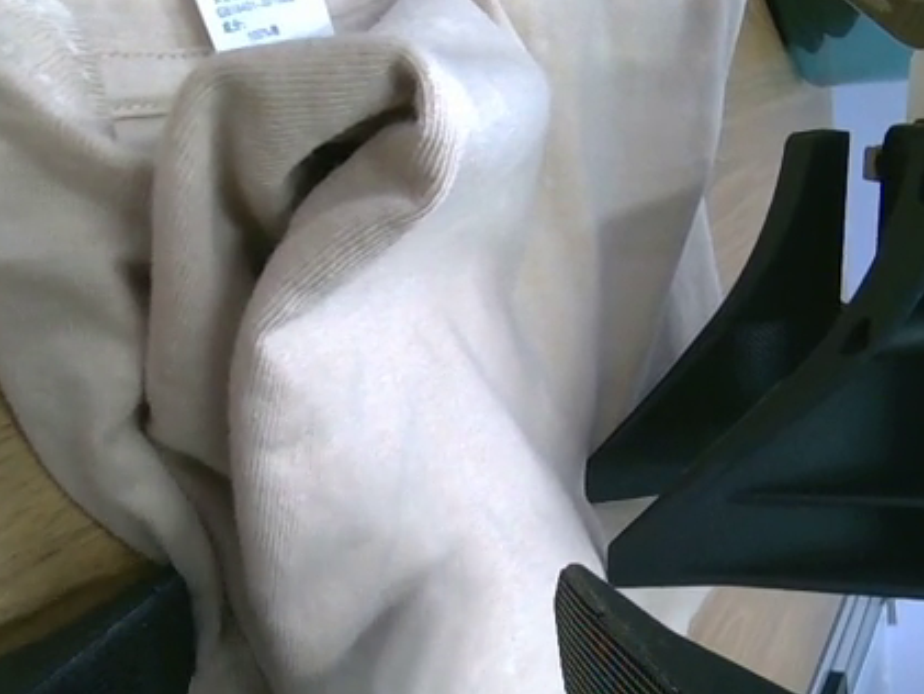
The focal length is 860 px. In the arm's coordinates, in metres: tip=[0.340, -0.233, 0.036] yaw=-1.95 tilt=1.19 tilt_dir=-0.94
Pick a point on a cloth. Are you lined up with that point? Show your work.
Cloth: pixel (321, 306)
Where the gripper would land if lowered vertically: (366, 584)
Offset right in the image ≈ -0.024 m
Offset up in the image ≈ 0.042 m
Image right, in the arm's axes = (cos(yaw), sin(yaw)) = (cos(-1.95), sin(-1.95)) = (-0.370, -0.929)
Image up, in the arm's axes = (-sin(yaw), cos(yaw)) = (0.929, -0.370)
Move = offset right · image right + offset up · image up = -0.024 · (-0.370, -0.929) + 0.042 · (0.929, -0.370) = (0.048, 0.007) m
Target = tip + move = (0.340, -0.233) + (0.048, 0.007) = (0.388, -0.226) m
Length of the move = √(0.048² + 0.007²) = 0.049 m
Lined up (within 0.02 m)? 0.049 ≥ 0.02, so no
